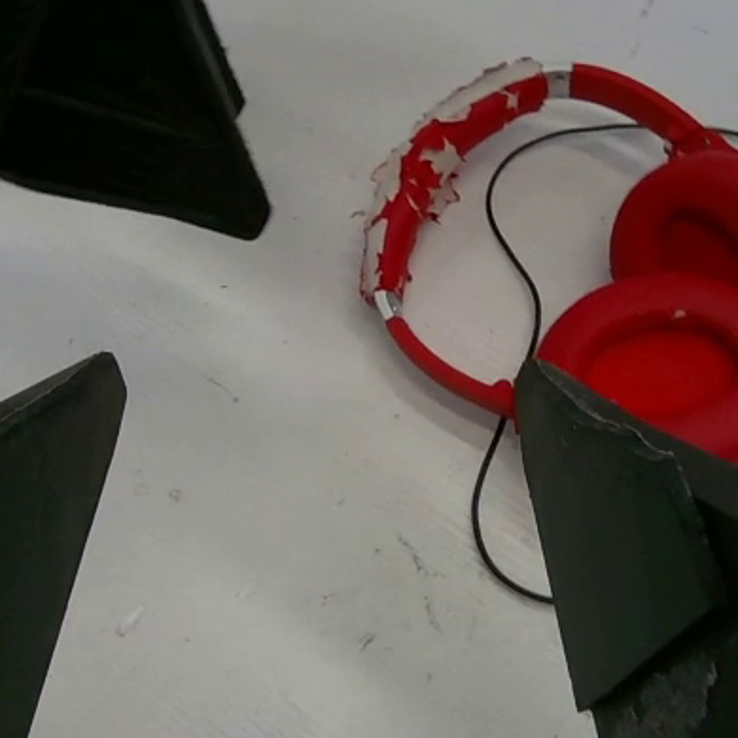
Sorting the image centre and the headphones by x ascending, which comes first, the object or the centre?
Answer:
The centre
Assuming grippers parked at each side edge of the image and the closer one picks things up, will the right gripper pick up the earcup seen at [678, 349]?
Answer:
Yes
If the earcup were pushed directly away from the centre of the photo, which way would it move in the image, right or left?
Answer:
Right
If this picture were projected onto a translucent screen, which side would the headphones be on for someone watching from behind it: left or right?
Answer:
Left
